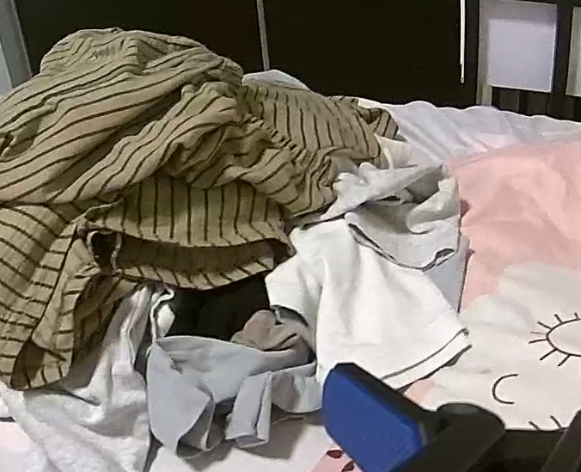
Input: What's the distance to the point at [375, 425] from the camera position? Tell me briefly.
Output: 0.11 m from the camera.
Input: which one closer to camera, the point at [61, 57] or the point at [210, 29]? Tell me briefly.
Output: The point at [61, 57], by the look of it.
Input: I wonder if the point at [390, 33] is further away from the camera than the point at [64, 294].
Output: yep
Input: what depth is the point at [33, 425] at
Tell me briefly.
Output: Somewhere near 0.38 m.
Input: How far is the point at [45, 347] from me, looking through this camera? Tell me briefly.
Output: Depth: 0.38 m.
